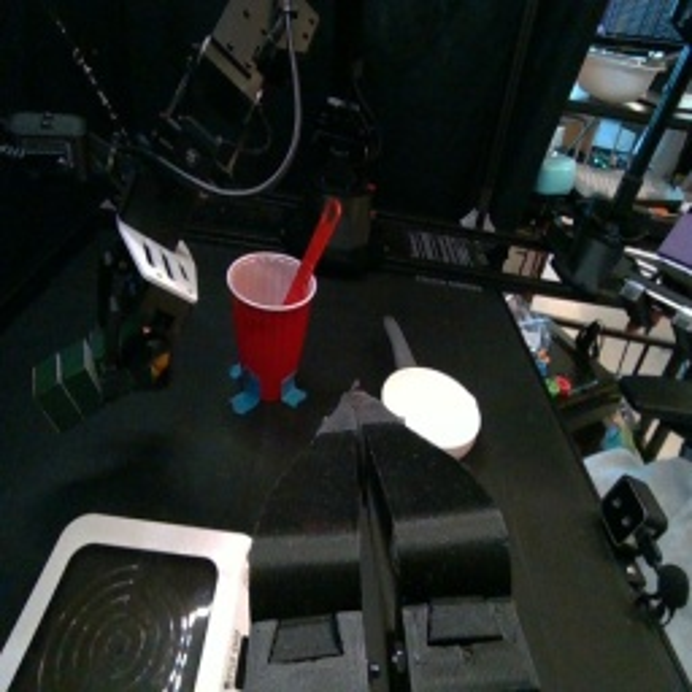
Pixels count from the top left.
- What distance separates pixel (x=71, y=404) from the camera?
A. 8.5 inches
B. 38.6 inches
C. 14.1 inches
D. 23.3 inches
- C. 14.1 inches
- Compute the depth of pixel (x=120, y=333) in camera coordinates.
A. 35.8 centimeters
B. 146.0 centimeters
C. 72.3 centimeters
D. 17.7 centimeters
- A. 35.8 centimeters
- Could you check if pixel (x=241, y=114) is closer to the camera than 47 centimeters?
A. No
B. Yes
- B. Yes
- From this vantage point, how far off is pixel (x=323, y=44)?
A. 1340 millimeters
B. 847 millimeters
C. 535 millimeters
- B. 847 millimeters
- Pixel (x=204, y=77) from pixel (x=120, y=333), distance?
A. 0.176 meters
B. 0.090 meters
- A. 0.176 meters
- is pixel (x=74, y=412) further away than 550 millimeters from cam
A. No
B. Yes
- A. No
